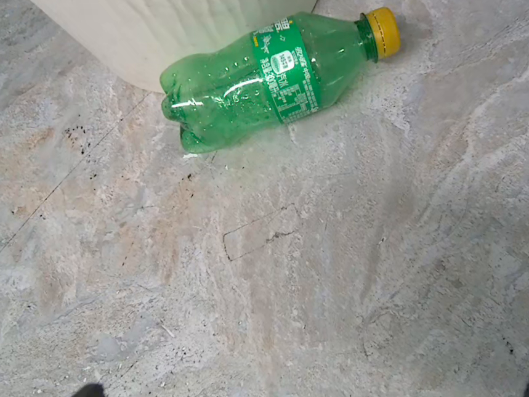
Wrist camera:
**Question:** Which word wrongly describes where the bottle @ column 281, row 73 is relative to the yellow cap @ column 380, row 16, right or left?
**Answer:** right

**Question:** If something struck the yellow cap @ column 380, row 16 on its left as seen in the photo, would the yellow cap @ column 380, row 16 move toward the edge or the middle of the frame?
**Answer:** the edge

